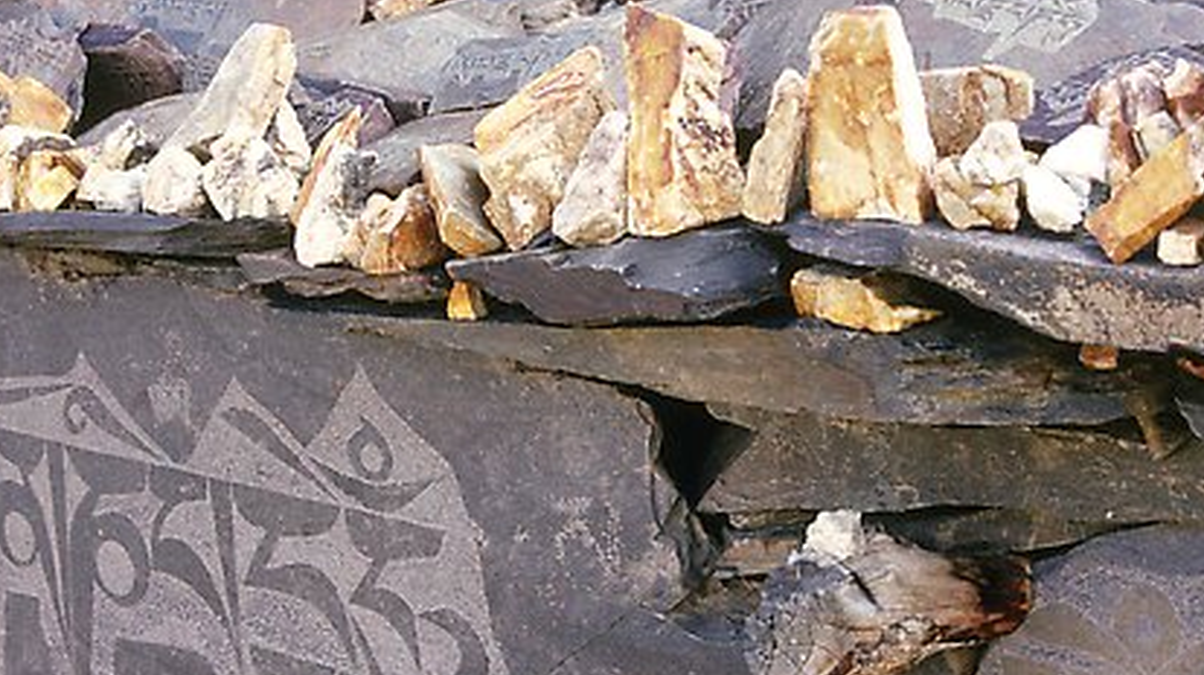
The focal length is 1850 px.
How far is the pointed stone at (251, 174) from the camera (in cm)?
285.0
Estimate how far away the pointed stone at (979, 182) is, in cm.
196.0
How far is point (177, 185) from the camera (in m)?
2.94
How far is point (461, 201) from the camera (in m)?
2.50
